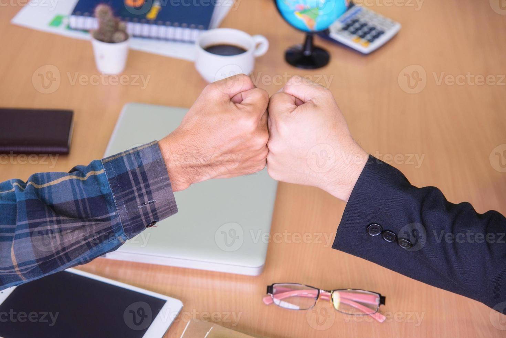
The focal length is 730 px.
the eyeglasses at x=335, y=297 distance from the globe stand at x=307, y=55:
46.7 cm
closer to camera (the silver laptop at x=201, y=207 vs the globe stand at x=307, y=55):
The silver laptop
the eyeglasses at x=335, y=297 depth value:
83.9 cm
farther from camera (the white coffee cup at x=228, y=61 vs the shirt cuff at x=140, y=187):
The white coffee cup
